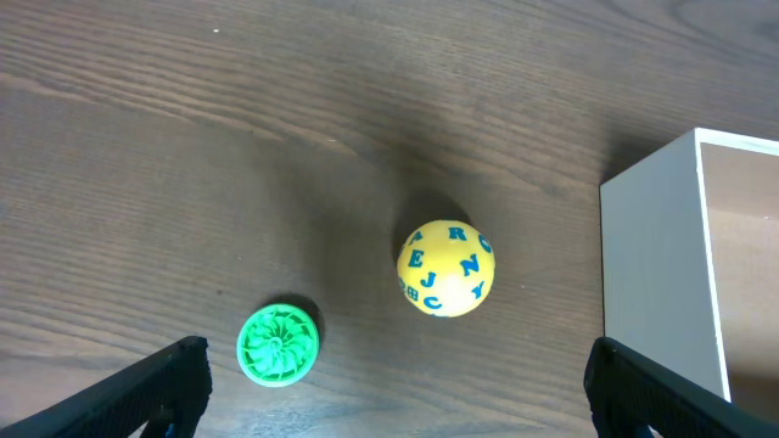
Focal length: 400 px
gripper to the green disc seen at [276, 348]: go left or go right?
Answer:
Left
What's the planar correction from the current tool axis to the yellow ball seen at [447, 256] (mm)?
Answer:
Right by 34 mm, then down by 55 mm
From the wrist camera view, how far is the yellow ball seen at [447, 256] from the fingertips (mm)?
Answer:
Roughly 153 mm
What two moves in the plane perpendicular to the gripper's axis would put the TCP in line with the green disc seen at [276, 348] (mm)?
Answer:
Left by 73 mm, then down by 113 mm
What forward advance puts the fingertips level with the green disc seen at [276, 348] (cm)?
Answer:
Roughly 12 cm
